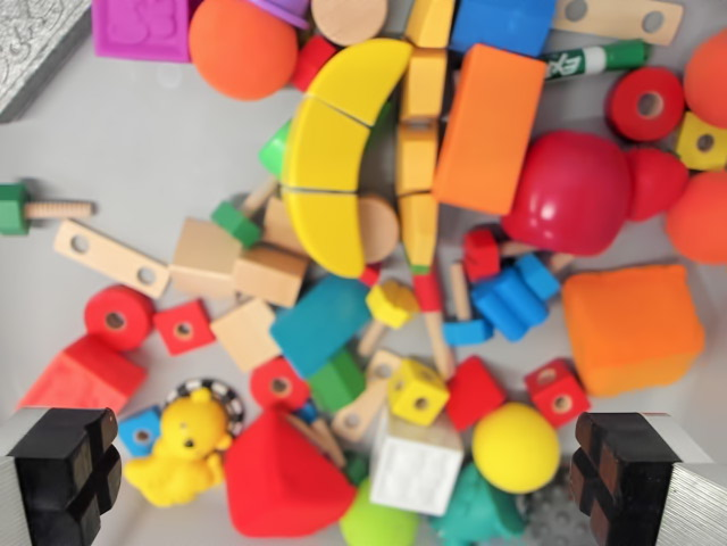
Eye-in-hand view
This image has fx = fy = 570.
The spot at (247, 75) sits 326 millimeters from the camera.
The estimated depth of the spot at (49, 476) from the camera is 93 millimeters.
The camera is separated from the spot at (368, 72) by 322 millimeters.
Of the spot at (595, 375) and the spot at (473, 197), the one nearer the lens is the spot at (473, 197).
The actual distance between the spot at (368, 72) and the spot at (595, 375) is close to 246 millimeters.
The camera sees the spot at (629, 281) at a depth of 395 millimeters.
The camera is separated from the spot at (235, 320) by 414 millimeters.
